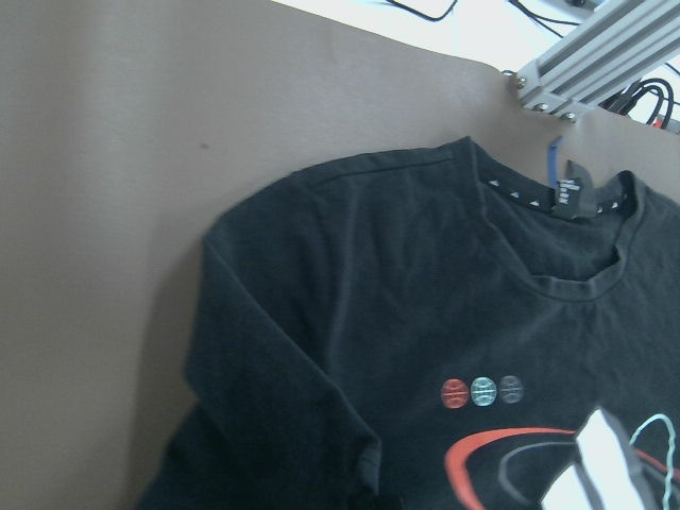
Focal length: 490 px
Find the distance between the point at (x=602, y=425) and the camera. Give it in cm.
35.4 cm

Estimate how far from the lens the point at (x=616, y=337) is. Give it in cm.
38.3 cm

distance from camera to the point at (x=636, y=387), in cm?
37.9 cm

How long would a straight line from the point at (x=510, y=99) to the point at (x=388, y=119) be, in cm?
12.6 cm

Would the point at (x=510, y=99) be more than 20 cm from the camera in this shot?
yes

